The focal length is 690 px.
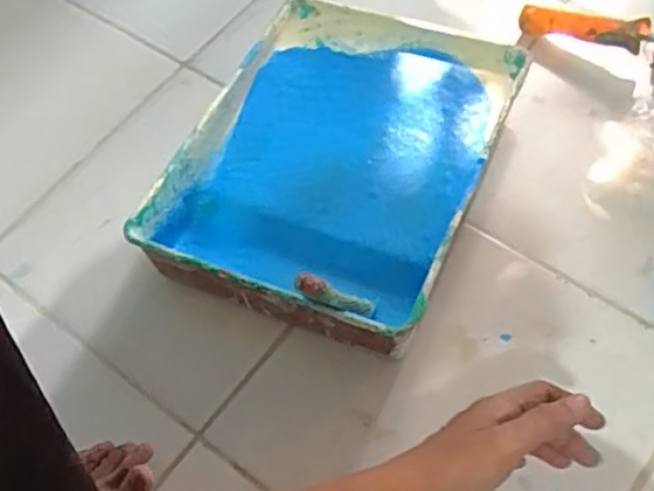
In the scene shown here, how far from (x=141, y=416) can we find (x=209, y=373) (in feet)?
0.235

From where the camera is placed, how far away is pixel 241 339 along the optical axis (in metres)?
0.646

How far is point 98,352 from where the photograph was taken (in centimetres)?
65.1

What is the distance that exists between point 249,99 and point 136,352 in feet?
0.968

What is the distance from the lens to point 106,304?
674 mm

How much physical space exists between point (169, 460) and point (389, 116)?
411 millimetres

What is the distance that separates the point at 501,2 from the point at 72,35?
536mm

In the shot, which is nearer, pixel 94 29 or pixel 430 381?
pixel 430 381

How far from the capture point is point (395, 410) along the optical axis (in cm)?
59.6

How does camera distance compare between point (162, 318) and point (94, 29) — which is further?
point (94, 29)

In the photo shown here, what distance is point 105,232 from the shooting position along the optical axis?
735 mm

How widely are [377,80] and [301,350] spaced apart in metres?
0.313

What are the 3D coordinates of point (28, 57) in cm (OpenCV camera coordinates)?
(-38.9, -24.2, 92.2)

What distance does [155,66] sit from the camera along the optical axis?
0.842 meters

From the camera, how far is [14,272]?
27.96 inches

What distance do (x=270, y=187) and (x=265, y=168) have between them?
25 mm

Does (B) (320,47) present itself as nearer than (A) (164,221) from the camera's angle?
No

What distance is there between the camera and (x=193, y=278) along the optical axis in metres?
0.674

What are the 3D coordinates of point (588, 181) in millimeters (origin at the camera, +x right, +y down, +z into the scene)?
(264, -63, 706)

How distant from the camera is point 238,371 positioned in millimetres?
628

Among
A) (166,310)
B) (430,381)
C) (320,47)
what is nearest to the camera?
(430,381)

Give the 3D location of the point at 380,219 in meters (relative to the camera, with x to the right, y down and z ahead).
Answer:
(0.052, -0.025, 0.682)

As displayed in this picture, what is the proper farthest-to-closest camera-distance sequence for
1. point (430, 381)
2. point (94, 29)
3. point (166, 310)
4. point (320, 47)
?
point (94, 29) → point (320, 47) → point (166, 310) → point (430, 381)
